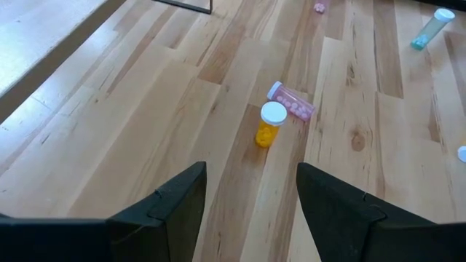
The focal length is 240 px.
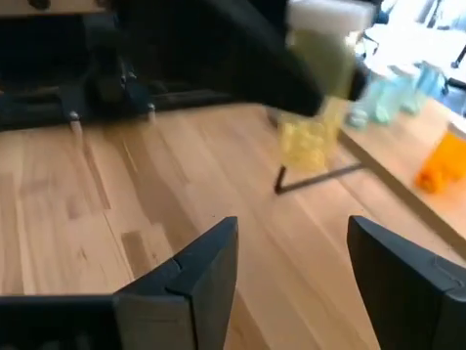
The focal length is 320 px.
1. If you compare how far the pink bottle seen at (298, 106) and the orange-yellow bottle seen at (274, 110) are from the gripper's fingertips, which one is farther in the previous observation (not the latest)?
pink bottle
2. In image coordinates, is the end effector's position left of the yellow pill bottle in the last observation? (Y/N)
Y.
